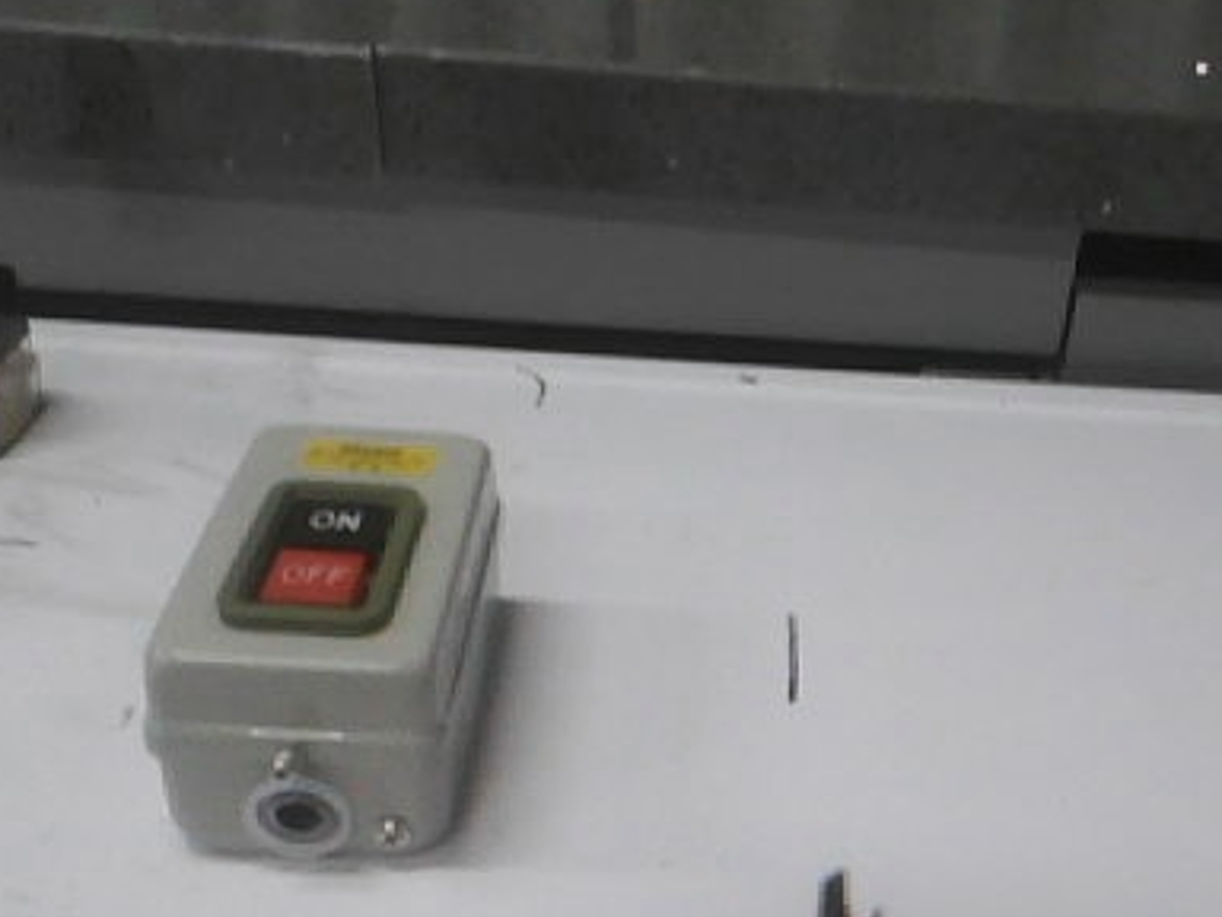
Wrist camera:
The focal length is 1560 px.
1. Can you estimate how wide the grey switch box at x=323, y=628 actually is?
7.0 centimetres
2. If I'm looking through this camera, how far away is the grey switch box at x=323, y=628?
30.5 centimetres
